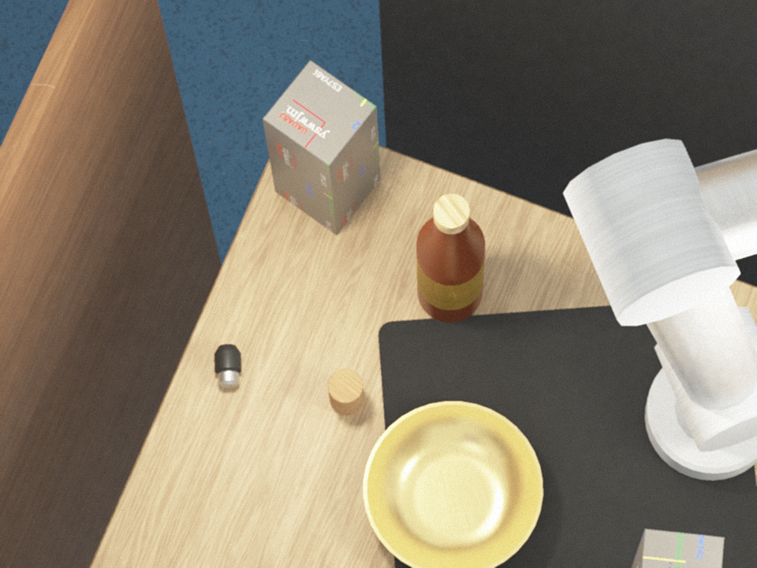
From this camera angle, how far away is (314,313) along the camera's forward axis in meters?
2.563

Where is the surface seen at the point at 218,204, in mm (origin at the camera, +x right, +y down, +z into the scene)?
(-203, -100, 3554)

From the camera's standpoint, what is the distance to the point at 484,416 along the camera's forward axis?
8.202ft

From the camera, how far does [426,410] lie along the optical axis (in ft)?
8.196

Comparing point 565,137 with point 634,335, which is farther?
point 565,137

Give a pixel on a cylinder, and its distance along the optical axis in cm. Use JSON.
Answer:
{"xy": [346, 392], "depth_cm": 249.3}

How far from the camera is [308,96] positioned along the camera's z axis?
7.931 ft

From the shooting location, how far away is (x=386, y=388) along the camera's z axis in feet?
8.331

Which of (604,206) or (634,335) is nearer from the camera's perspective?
(604,206)

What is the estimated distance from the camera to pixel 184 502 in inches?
98.97

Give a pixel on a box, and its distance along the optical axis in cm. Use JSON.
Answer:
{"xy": [323, 147], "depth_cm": 240.4}

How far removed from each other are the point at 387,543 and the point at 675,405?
283 mm

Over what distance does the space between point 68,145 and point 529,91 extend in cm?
74.8

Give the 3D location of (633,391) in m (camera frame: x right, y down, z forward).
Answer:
(0.230, 0.097, 2.534)

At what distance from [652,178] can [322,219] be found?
0.755 m

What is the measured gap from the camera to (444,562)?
2473 millimetres

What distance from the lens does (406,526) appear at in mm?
2494

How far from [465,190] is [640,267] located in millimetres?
764

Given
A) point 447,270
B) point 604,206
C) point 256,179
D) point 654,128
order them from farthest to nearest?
point 256,179
point 654,128
point 447,270
point 604,206
